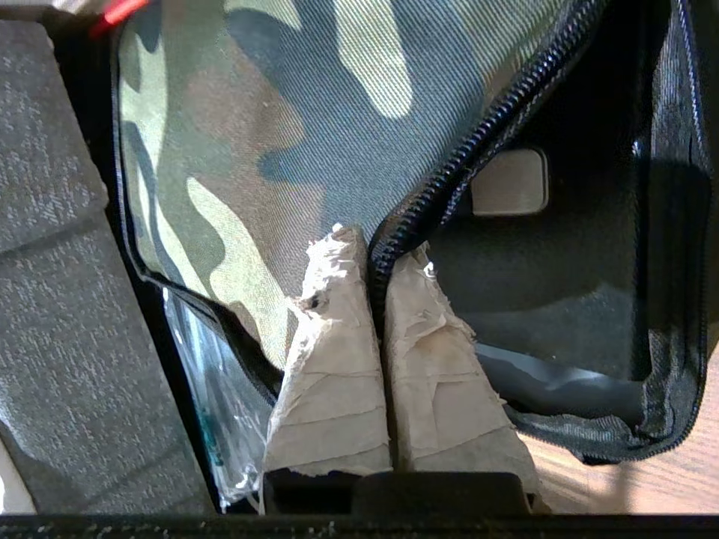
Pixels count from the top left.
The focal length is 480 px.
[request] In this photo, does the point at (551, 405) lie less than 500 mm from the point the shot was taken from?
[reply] Yes
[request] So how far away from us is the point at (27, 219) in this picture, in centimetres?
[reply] It's 53.0 cm away.
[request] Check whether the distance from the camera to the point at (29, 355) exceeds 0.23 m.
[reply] Yes
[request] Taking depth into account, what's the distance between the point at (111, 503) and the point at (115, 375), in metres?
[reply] 0.184 m
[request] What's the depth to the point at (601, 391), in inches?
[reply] 7.9 in, roughly.
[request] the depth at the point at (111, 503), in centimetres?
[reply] Maybe 65.5 cm.
